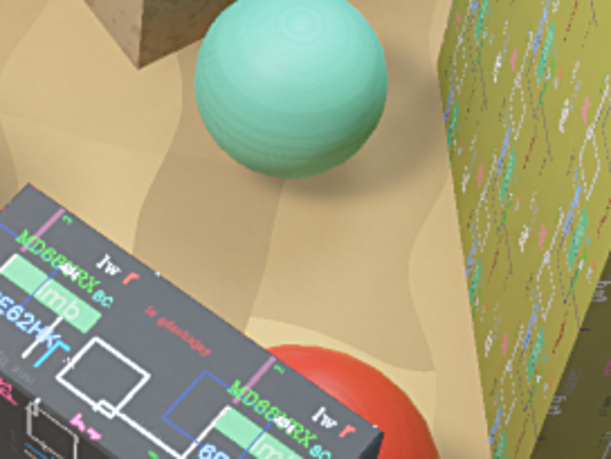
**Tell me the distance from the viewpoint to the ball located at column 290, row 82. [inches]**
27.3 inches

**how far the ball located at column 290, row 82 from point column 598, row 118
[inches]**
5.7 inches

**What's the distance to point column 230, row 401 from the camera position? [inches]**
19.6 inches

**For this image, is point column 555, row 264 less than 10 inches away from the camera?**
nope

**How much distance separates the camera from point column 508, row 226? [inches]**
26.2 inches

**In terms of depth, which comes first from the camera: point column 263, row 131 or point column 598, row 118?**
point column 598, row 118

